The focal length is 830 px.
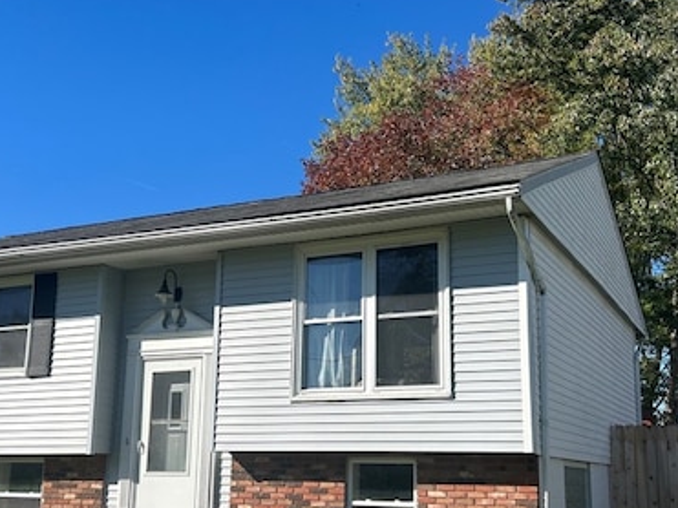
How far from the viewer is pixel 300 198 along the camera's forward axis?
12.8m

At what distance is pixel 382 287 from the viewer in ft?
30.8

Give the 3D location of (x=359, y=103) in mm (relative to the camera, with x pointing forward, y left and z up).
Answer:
(37222, -882, 6646)

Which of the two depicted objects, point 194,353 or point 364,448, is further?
point 194,353

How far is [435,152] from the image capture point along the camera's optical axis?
26.1 meters

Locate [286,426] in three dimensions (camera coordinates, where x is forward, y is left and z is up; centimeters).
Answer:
(944, 61, -198)

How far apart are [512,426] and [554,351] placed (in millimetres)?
1398

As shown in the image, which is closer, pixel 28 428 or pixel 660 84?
pixel 28 428

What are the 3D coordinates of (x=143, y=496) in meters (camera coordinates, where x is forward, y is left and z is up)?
(10.68, 2.55, -3.15)

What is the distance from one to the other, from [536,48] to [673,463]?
1495 centimetres

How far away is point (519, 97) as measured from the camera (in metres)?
25.0

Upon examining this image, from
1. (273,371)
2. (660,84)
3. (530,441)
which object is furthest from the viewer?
(660,84)

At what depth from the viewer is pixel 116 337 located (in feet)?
37.5

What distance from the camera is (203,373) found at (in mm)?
10771

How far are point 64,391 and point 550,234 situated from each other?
6.63m

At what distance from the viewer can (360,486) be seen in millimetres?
9261

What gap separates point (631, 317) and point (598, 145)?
7313mm

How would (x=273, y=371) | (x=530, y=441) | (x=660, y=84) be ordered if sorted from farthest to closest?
(x=660, y=84)
(x=273, y=371)
(x=530, y=441)

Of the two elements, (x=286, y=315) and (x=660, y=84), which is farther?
(x=660, y=84)

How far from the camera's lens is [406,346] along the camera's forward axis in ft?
29.9

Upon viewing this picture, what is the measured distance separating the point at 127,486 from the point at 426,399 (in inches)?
178

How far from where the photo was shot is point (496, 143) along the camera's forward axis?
80.6ft

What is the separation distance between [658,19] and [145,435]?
17354 mm
